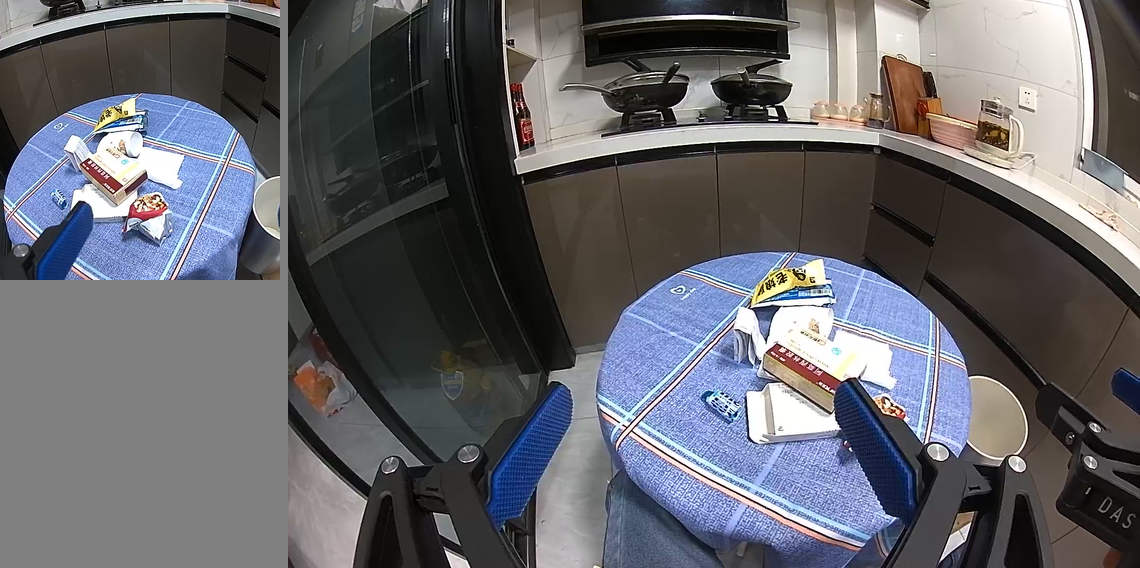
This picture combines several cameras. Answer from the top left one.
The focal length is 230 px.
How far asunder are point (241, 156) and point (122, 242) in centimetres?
28.9

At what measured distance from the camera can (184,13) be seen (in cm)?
96.7

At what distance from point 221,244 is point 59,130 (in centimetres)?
49.6

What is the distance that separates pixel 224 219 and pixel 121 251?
0.171 metres

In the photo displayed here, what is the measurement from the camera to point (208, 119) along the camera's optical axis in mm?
556

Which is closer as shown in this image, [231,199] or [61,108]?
[231,199]

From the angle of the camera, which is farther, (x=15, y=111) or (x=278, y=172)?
(x=15, y=111)

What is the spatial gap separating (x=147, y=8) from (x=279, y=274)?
3.731ft

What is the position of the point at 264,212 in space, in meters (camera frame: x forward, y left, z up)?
(0.535, -0.330, -0.203)

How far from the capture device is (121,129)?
0.503 m

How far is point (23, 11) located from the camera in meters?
1.200

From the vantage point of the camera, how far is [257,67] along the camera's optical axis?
89.3cm

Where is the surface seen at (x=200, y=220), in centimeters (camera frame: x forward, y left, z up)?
(34.1, -9.2, -13.0)

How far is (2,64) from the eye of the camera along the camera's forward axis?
2.940ft

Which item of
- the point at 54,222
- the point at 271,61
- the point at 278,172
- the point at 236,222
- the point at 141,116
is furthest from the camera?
the point at 278,172

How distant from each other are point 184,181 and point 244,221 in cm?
13.4

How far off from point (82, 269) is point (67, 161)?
0.860 ft

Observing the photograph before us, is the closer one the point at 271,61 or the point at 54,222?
the point at 54,222

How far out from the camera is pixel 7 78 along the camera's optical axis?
94.6 cm

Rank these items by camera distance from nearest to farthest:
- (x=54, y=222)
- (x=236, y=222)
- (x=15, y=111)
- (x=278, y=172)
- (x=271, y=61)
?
(x=236, y=222)
(x=54, y=222)
(x=271, y=61)
(x=278, y=172)
(x=15, y=111)

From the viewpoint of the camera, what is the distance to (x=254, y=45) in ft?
2.851

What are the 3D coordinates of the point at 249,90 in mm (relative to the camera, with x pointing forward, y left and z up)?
(1007, -532, 246)

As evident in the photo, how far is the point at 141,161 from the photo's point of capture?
45.0 centimetres
